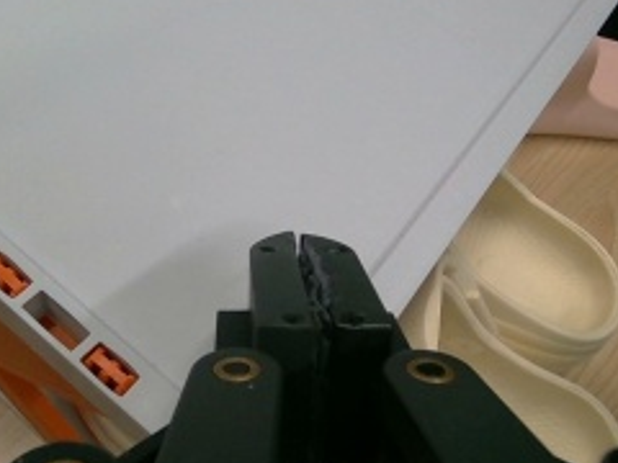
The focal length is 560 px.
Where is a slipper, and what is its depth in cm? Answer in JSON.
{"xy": [616, 101], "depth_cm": 40.1}
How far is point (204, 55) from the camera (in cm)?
13.9
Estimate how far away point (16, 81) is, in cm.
12.4
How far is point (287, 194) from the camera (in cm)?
12.7
